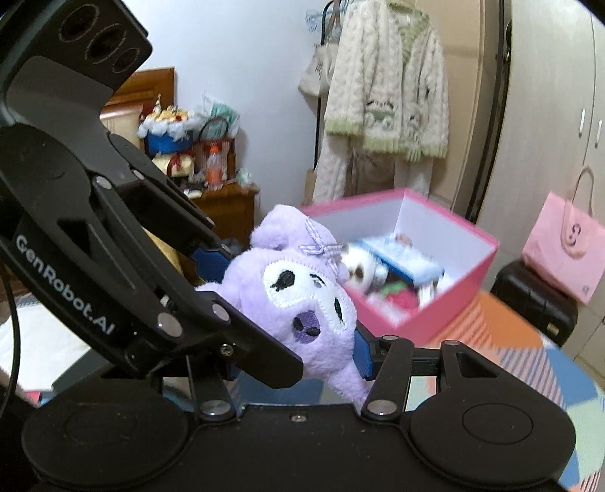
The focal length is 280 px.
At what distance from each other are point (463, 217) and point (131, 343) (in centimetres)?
145.6

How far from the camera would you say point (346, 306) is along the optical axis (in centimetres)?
13.2

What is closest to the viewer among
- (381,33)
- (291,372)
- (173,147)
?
(291,372)

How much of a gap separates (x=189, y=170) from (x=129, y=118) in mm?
381

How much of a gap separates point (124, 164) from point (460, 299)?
37.8cm

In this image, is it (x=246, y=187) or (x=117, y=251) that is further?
(x=246, y=187)

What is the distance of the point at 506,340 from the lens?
331mm

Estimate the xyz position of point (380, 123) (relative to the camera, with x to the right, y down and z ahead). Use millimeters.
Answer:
(298, -500, 893)

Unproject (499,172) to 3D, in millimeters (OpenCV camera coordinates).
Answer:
(762, -340, 825)

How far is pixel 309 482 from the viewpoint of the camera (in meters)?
0.036

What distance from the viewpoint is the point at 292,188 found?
1.659m

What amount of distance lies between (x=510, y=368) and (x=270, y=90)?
4.921ft

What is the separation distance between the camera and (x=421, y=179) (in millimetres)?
1181

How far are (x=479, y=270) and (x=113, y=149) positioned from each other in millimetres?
396

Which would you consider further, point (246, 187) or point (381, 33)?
point (246, 187)

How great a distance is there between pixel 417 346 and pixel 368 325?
0.378 feet

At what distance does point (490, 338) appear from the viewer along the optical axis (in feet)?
1.104

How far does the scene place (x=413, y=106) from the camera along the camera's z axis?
3.012 ft

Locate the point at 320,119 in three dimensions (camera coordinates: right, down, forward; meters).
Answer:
(0.127, -0.812, 1.445)

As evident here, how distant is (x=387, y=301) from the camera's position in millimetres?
340

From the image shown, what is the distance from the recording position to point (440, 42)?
0.774 m

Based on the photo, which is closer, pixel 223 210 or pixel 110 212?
pixel 110 212

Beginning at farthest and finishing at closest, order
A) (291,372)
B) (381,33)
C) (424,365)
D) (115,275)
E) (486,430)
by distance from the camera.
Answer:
(381,33), (291,372), (424,365), (115,275), (486,430)
